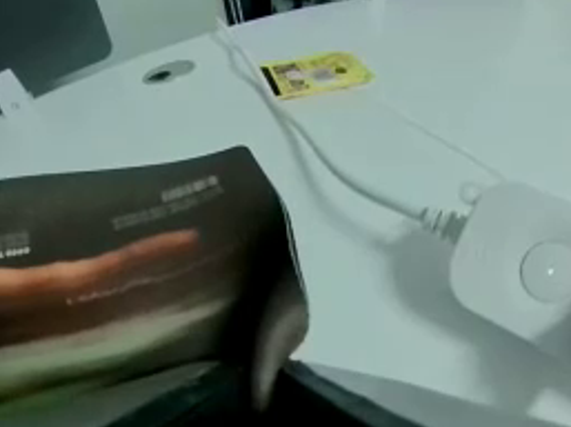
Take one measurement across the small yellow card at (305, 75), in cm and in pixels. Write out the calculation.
Physical size ≈ 9.7 cm
Opposite edges: (269, 82), (366, 65)
Size in the image = √((366 - 269)² + (82 - 65)²) = 98 px
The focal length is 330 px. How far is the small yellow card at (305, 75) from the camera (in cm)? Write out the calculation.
Distance = focal length × physical size / size in the image = 330 × 9.7 / 98 = 32.7 cm
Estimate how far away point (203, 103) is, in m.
0.310
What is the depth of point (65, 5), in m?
0.359
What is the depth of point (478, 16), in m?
0.425
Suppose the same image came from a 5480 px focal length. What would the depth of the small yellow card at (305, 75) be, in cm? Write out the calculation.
Distance = focal length × physical size / size in the image = 5480 × 9.7 / 98 = 542.4 cm
